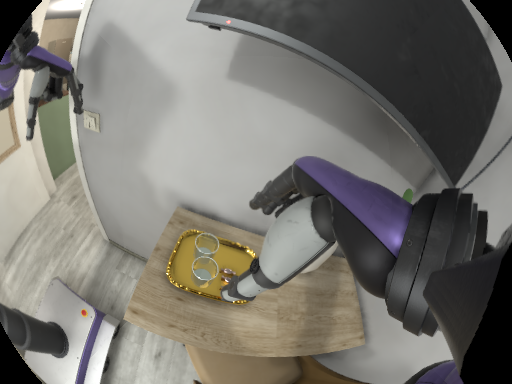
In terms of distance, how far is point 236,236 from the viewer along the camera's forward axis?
630 millimetres

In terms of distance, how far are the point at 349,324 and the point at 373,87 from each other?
2.508ft

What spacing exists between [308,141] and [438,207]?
1.422ft

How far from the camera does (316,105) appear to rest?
1.276ft

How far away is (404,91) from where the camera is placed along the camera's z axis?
0.18m

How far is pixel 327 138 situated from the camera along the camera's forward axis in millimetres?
440

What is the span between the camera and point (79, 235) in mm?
848

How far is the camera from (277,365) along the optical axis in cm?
45.9

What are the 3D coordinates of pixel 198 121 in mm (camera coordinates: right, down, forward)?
(-161, -198, 440)

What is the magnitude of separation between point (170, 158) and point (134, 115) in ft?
0.65

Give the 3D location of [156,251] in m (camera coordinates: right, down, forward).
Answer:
(-0.309, 0.185, 0.455)

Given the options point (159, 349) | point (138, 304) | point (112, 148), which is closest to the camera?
point (138, 304)

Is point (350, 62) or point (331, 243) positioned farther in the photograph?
point (350, 62)

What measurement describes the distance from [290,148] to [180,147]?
0.33m

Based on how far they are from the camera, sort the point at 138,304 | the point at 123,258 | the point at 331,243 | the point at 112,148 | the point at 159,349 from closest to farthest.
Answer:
the point at 331,243, the point at 138,304, the point at 112,148, the point at 159,349, the point at 123,258

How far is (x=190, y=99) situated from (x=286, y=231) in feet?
1.45

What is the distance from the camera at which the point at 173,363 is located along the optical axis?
59.1 centimetres

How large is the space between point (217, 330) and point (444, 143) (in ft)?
2.38

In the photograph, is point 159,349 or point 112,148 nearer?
point 112,148

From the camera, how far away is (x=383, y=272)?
0.07 meters

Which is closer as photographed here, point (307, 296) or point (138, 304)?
point (138, 304)

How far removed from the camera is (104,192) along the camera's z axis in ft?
2.15

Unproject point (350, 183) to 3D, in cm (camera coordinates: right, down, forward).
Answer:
(6.7, -0.6, 11.1)
